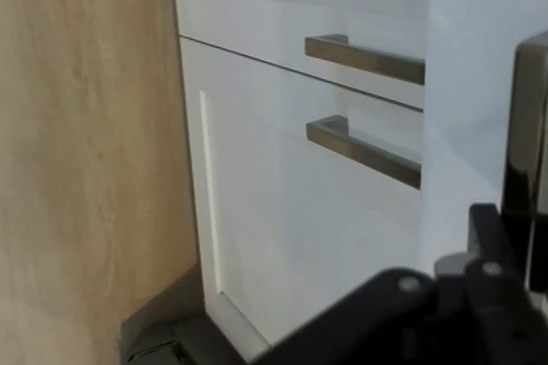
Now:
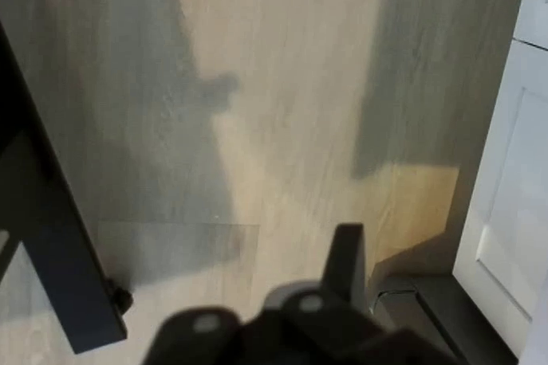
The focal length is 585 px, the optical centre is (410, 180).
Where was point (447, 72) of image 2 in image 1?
[132, 88]
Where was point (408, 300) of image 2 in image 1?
[163, 357]
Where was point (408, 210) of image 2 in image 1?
[142, 252]
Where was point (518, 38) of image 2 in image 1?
[183, 34]
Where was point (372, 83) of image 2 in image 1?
[32, 122]
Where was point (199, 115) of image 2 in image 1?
out of view
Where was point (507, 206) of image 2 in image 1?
[226, 227]
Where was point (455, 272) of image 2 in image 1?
[207, 310]
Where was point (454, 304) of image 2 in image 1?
[215, 345]
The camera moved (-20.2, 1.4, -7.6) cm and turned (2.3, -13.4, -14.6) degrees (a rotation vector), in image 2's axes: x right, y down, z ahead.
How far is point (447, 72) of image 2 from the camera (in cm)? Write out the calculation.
Match in image 1: (132, 88)
Lens distortion: small
With the camera's turn undone = (132, 88) rotated by (-2.3, 13.4, 14.6) degrees = (311, 72)
Parallax in x = 311 - 447 = -136 px
Pixels from centre = 311 - 410 = -99 px
Depth = (focal length · move right - pixels from centre · move ahead) / parallax = (585 · (-20.2) - (-99) · (-7.6)) / (-136) = (-11817 - 752.4) / (-136) = -12569.4 / (-136) = 92.4 cm
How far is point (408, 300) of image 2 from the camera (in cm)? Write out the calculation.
Match in image 1: (163, 357)
Lens distortion: small
With the camera's turn undone = (163, 357) rotated by (-2.3, 13.4, 14.6) degrees = (273, 321)
Parallax in x = 273 - 408 = -135 px
Pixels from centre = 273 - 410 = -137 px
Depth = (focal length · move right - pixels from centre · move ahead) / parallax = (585 · (-20.2) - (-137) · (-7.6)) / (-135) = (-11817 - 1041.2) / (-135) = -12858.2 / (-135) = 95.2 cm
